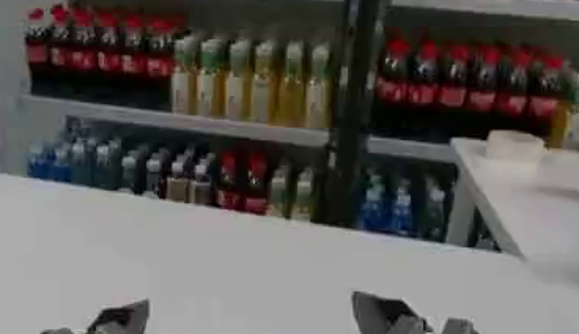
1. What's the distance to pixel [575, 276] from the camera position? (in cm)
58.8 centimetres
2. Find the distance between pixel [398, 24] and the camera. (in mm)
1516 millimetres
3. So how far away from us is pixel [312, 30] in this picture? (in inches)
64.4 inches
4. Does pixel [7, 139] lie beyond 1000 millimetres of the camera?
yes
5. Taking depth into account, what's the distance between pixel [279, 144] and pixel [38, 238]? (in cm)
107.6 centimetres
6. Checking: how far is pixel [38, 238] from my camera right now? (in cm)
51.9 centimetres
